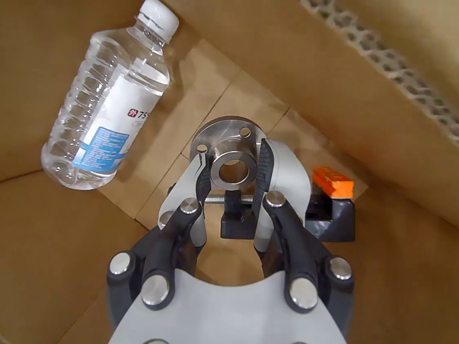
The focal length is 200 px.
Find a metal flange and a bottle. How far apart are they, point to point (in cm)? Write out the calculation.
Metal flange: at (222, 133), depth ≈ 14.8 cm
Bottle: at (108, 99), depth ≈ 15.6 cm
Difference across the image ≈ 9.6 cm
Depth difference = 15.6 - 14.8 = 0.8 cm
Straight-line distance = √(difference across the image² + depth difference²) = √(9.6² + 0.8²) = 9.6 cm
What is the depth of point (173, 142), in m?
0.222
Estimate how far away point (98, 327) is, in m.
0.142
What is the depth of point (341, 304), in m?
0.061
